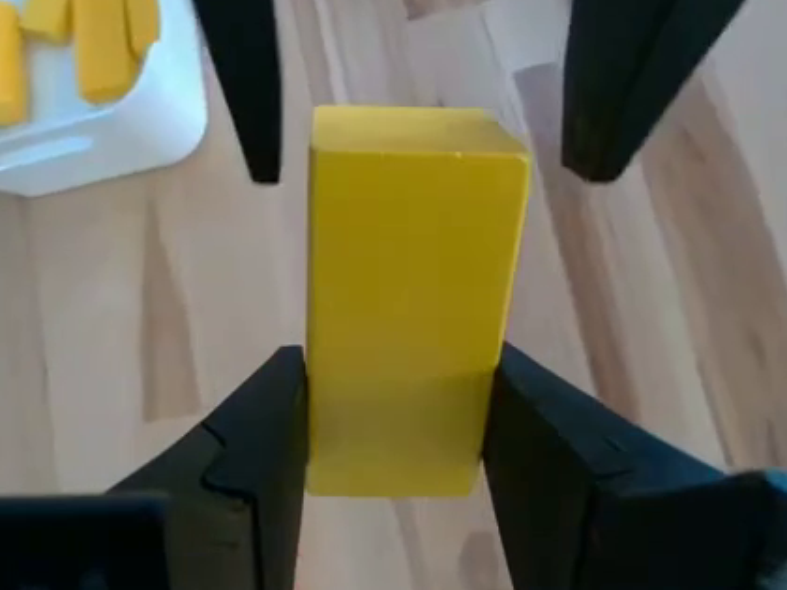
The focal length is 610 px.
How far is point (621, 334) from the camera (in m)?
0.265
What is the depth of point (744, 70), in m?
0.270
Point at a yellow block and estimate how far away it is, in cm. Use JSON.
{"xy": [420, 169], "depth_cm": 7.8}
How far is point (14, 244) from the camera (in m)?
0.325
